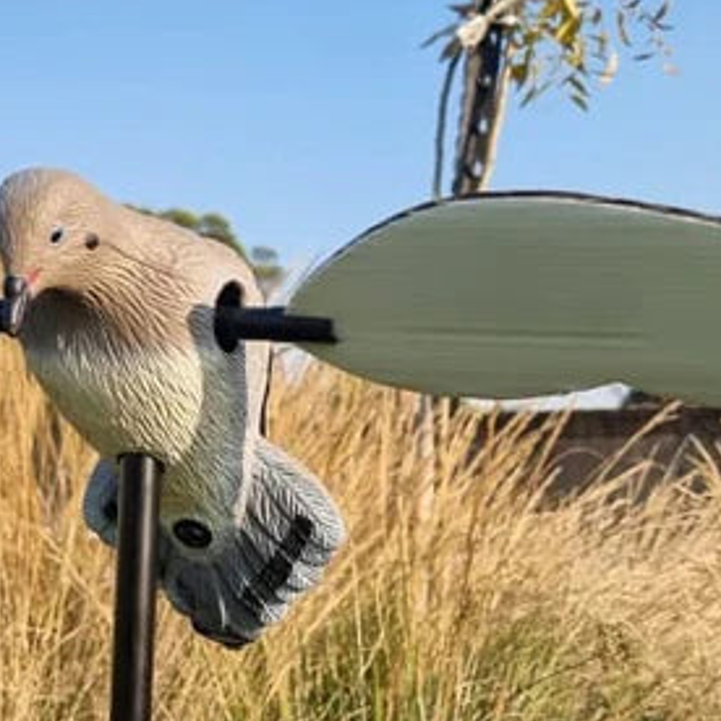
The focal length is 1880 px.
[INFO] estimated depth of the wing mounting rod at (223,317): 74 centimetres
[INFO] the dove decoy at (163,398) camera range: 73 centimetres
